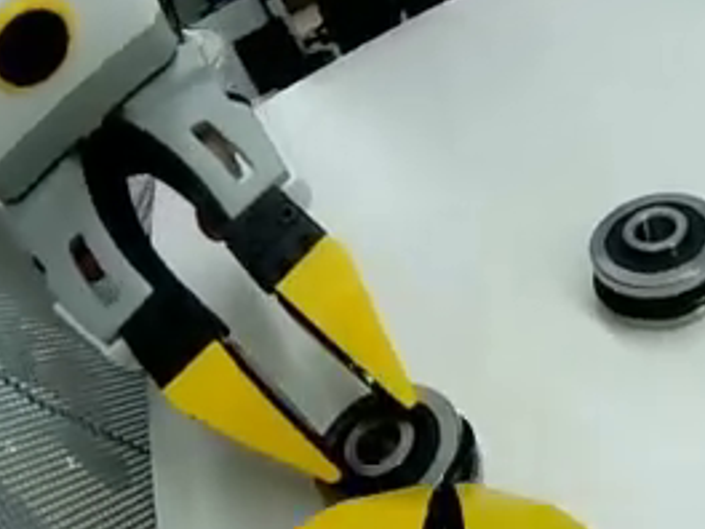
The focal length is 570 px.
The nearer to the camera, of the surface at (660, 140) and the surface at (586, 86), is the surface at (660, 140).
Along the camera's viewing axis, the surface at (607, 252) is 153 millimetres out.
When the surface at (222, 20) and the surface at (412, 22) are compared by distance to the camera, the closer is the surface at (412, 22).
Between the surface at (634, 508) and the surface at (607, 252), the distance is 76 millimetres.
In this image, the depth of the surface at (634, 508) is roughly 109 millimetres.
From the viewpoint of this photo, the surface at (364, 487) is 132 millimetres away.
